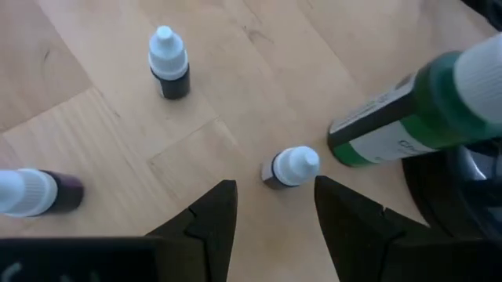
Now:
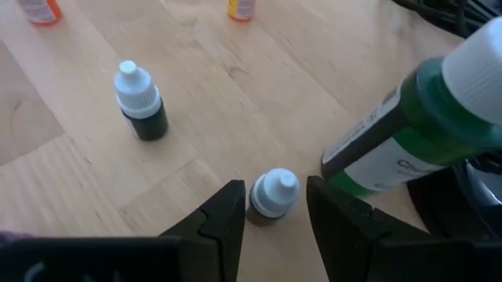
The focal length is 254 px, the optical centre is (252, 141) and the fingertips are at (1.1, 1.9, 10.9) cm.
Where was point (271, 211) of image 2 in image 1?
[289, 180]
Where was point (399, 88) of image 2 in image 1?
[413, 78]
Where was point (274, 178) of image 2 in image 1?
[298, 155]
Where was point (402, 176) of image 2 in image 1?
[401, 153]
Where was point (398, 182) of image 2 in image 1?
[396, 157]
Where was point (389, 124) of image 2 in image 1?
[398, 108]
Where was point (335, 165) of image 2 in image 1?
[341, 137]
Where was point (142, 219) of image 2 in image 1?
[167, 171]
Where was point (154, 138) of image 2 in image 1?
[177, 97]
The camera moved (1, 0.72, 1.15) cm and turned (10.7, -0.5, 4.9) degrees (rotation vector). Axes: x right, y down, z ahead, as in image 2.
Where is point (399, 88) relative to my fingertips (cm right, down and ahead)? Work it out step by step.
Same point in image 1: (413, 78)
Lens distortion: small
Without the rotation = (413, 78) rotated by (-10.7, 0.5, -4.9) degrees = (407, 113)
Disparity in y = 113 - 88 = 25 px
Pixels from centre = 113 - 141 = -28 px
Depth = (focal length × move down - pixels from centre × move ahead) / disparity = (254 × 0.72 - (-28) × 1.15) / 25 = (182.88 - (-32.2)) / 25 = 215.08 / 25 = 8.6 cm
Right of the camera = (x - centre x) × depth / focal length = (399 - 252) × 8.6 / 254 = 5.0 cm
Down from the camera = (y - centre y) × depth / focal length = (88 - 141) × 8.6 / 254 = -1.8 cm
Offset = (right, down, depth) - fingertips = (5.0, -1.8, 8.6) - (1.1, 1.9, 10.9) = (3.9, -3.7, -2.3) cm
Between the fingers? no
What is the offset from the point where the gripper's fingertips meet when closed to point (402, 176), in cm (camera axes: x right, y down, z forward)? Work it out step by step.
Same point in image 1: (401, 153)
Lens distortion: small
Without the rotation = (401, 153) rotated by (-10.7, 0.5, -4.9) degrees = (410, 188)
Disparity in y = 188 - 176 = 12 px
Pixels from centre = 188 - 141 = 47 px
Depth = (focal length × move down - pixels from centre × move ahead) / disparity = (254 × 0.72 - 47 × 1.15) / 12 = (182.88 - 54.05) / 12 = 128.83 / 12 = 10.7 cm
Right of the camera = (x - centre x) × depth / focal length = (402 - 252) × 10.7 / 254 = 6.3 cm
Down from the camera = (y - centre y) × depth / focal length = (176 - 141) × 10.7 / 254 = 1.5 cm
Offset = (right, down, depth) - fingertips = (6.3, 1.5, 10.7) - (1.1, 1.9, 10.9) = (5.2, -0.4, -0.2) cm
Between the fingers? no
